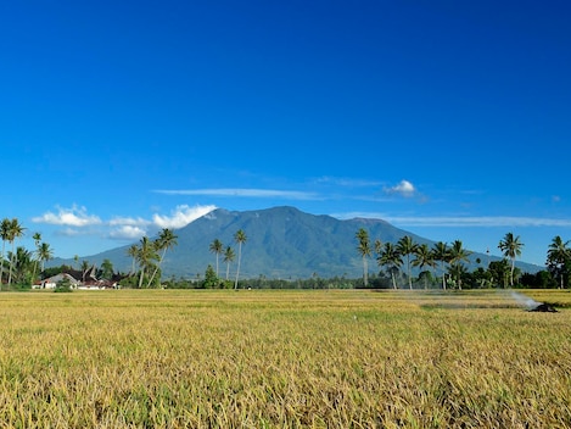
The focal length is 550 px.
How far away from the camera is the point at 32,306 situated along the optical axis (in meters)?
36.1

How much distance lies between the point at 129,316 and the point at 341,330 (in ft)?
40.3

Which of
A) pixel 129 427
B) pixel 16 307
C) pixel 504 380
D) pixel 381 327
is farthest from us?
pixel 16 307

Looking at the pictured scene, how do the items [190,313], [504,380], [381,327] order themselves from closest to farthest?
[504,380]
[381,327]
[190,313]

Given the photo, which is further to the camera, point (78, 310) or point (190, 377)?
point (78, 310)

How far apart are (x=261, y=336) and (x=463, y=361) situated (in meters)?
6.65

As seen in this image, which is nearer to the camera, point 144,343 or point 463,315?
point 144,343

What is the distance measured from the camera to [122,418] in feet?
15.9

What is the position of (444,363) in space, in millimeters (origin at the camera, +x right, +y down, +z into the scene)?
(2417, 2261, 8267)

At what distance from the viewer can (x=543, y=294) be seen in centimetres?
5854

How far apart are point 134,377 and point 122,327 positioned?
1120cm

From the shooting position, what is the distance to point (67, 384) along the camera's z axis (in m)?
7.01

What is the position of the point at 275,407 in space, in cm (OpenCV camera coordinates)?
(-9, 182, 517)

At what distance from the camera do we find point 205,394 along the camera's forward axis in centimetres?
622

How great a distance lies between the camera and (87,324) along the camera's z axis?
764 inches

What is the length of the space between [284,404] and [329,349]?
6.04 m

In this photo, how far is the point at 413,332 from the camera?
15.3m

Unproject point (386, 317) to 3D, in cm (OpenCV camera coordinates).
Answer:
(432, 440, 2337)

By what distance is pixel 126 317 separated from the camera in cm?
2365

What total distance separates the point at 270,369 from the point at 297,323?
1168cm

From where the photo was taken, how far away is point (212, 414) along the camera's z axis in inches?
200

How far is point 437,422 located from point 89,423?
9.95ft

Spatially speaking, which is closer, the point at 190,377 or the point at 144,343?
the point at 190,377
